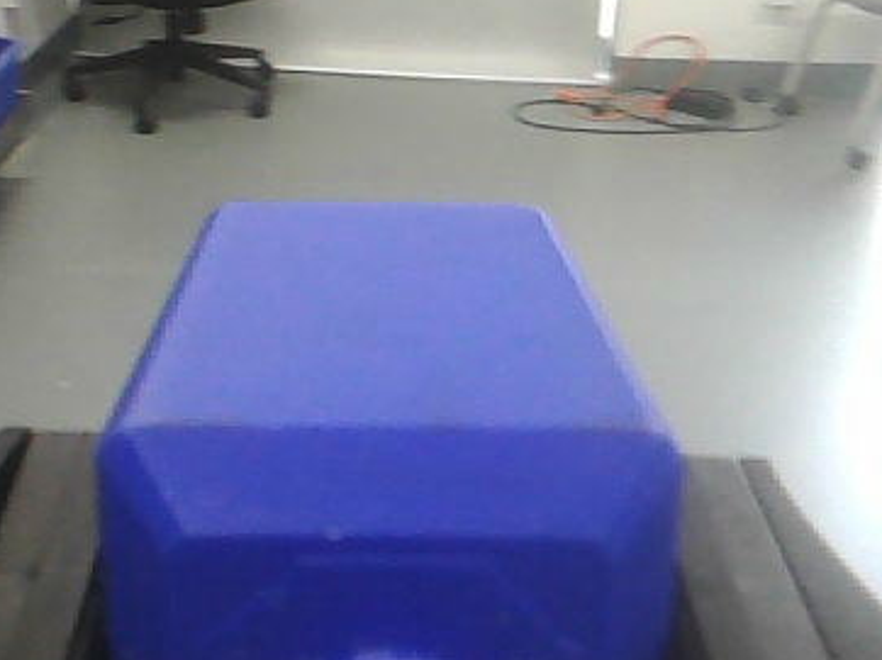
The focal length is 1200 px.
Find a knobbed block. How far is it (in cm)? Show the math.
Location: (391, 588)
Edge pixels: (103, 552), (676, 552)
Apparent span = 676 - 103 = 573 px
True span ~ 4.3 cm
Depth = focal length * true span / apparent span = 1200 * 4.3 / 573 = 9.0 cm
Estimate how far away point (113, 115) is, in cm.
326.9
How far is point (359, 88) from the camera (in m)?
3.528
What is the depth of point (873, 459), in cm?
187.9
